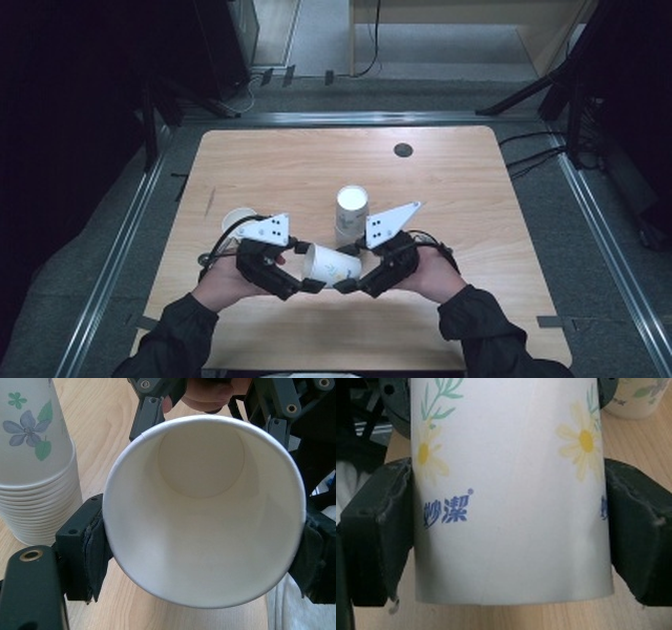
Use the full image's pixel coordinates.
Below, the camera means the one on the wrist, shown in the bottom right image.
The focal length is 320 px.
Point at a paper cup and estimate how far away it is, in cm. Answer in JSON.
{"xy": [508, 451], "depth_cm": 8.8}
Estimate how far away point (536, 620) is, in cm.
20.5
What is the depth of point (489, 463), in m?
0.09
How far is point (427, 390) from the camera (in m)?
0.10
